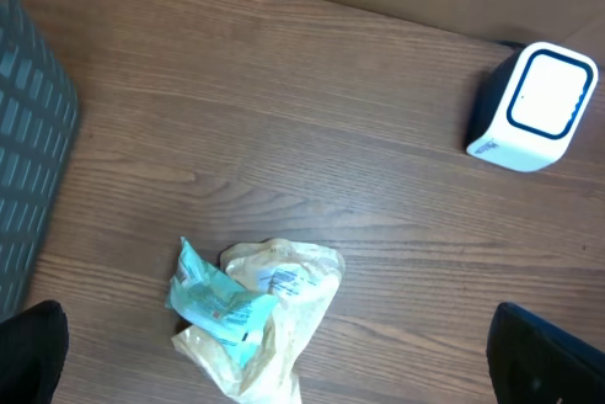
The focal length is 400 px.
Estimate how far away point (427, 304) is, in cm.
45.8
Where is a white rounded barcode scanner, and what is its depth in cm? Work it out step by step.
Location: (536, 90)
Edge pixels: (505, 166), (555, 46)
Size in pixels = sqrt((555 - 505)^2 + (166 - 46)^2) = 130 px
True size: about 13.8 cm
Distance = focal length * true size / size in pixels = 400 * 13.8 / 130 = 42.5 cm
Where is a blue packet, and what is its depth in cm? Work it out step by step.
Location: (214, 303)
Edge pixels: (173, 277), (262, 334)
Size in pixels = sqrt((262 - 173)^2 + (334 - 277)^2) = 106 px
True size: about 10.2 cm
Distance = focal length * true size / size in pixels = 400 * 10.2 / 106 = 38.5 cm
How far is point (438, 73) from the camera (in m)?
0.502
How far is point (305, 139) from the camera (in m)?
0.476
